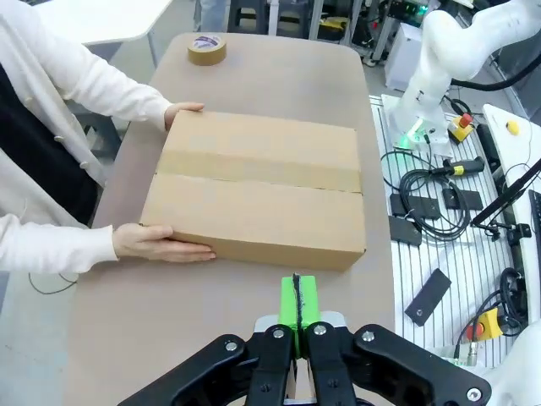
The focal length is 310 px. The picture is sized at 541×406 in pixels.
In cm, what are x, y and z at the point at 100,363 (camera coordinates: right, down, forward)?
(-29.4, 27.5, 43.0)

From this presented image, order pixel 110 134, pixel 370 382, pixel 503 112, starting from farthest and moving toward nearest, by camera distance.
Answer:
1. pixel 110 134
2. pixel 503 112
3. pixel 370 382

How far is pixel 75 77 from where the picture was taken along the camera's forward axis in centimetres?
50.8

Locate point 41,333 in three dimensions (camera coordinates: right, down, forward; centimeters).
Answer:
(-116.7, 65.8, 116.9)

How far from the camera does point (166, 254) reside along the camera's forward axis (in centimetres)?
47.1

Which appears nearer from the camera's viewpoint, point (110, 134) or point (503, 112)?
point (503, 112)

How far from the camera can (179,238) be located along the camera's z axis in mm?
467

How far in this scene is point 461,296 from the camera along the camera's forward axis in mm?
671

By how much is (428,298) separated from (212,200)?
0.562m

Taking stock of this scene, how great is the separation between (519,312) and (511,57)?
329.0 cm

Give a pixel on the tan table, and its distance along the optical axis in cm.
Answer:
(279, 68), 79.2 cm

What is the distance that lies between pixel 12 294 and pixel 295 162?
1.755 m

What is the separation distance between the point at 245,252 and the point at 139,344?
0.248m

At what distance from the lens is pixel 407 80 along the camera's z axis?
1987 mm

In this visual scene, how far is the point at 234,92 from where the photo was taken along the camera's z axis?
0.735 meters

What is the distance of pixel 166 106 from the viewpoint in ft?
1.923

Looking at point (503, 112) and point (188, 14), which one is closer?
point (503, 112)

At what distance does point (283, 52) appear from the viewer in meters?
0.836
